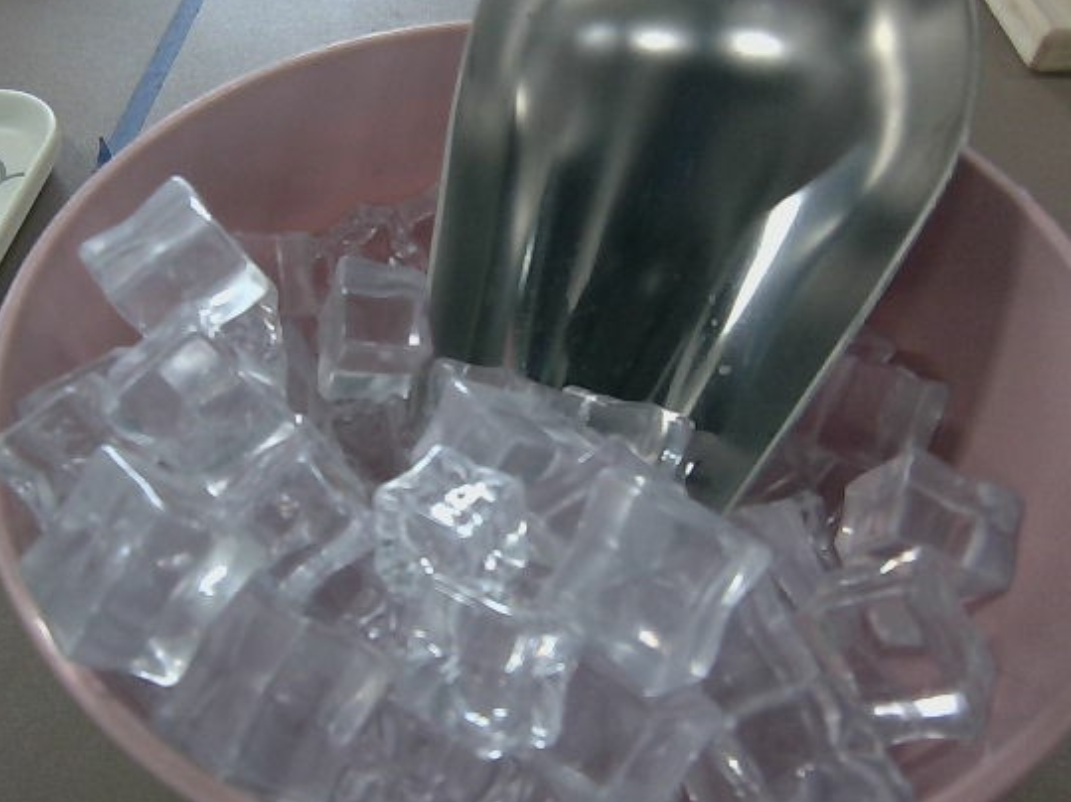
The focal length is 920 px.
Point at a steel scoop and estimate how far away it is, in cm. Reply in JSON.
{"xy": [710, 118], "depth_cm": 18.7}
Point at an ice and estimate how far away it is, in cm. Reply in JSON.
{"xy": [909, 501], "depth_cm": 18.8}
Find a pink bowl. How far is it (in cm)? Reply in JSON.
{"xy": [330, 132], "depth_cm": 24.2}
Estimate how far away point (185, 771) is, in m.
0.149
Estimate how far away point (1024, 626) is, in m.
0.156
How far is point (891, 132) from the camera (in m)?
0.178
